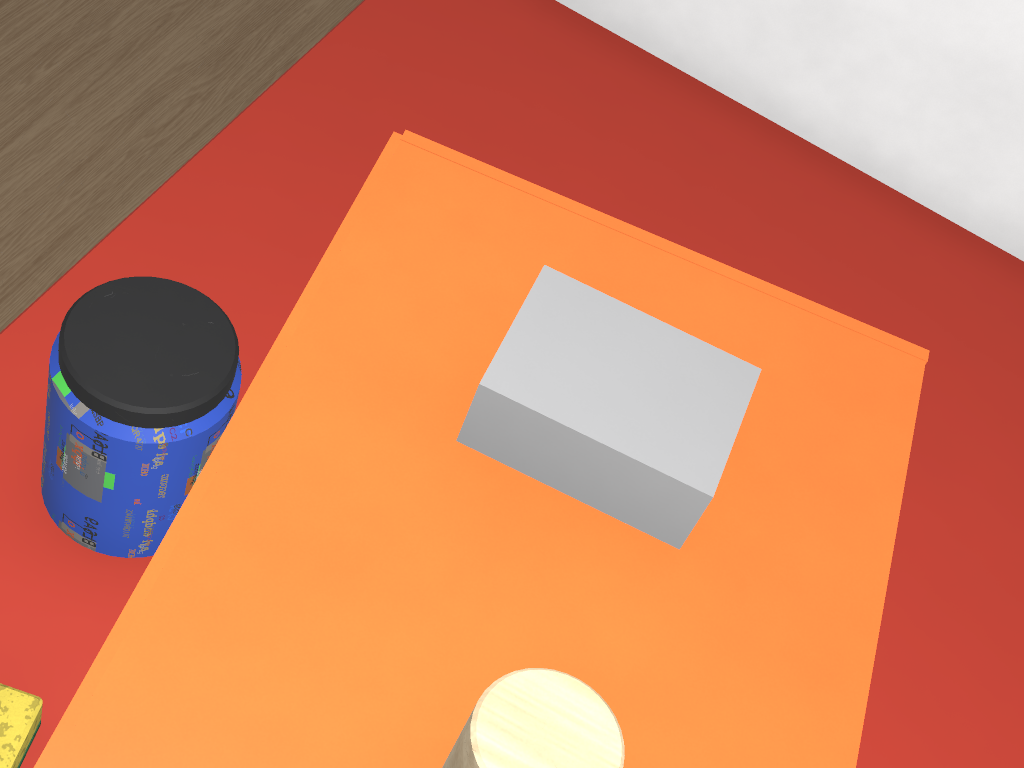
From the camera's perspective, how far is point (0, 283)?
6.489ft

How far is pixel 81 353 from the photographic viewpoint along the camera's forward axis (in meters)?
0.738

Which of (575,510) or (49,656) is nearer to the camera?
(575,510)

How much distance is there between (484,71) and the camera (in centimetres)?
113.3

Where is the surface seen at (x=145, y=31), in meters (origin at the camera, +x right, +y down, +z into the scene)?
(-0.529, -0.509, 2.321)

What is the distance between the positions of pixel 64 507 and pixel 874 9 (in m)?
0.635

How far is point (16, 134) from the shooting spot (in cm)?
213.4

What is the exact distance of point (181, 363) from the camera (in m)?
0.749

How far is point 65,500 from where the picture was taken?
79.5 cm

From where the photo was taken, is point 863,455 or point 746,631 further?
point 863,455

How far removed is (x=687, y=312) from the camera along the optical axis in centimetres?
56.0

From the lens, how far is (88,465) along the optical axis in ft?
2.498

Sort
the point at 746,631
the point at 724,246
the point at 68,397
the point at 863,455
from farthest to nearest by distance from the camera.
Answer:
the point at 724,246
the point at 68,397
the point at 863,455
the point at 746,631

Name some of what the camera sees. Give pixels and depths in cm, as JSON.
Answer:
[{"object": "block", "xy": [611, 407], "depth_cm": 48.5}]

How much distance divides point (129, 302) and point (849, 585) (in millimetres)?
399

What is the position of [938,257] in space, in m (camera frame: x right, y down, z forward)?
(0.302, -0.090, 1.140)

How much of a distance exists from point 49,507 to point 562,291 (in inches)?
16.02

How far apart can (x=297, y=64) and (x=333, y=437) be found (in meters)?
0.648
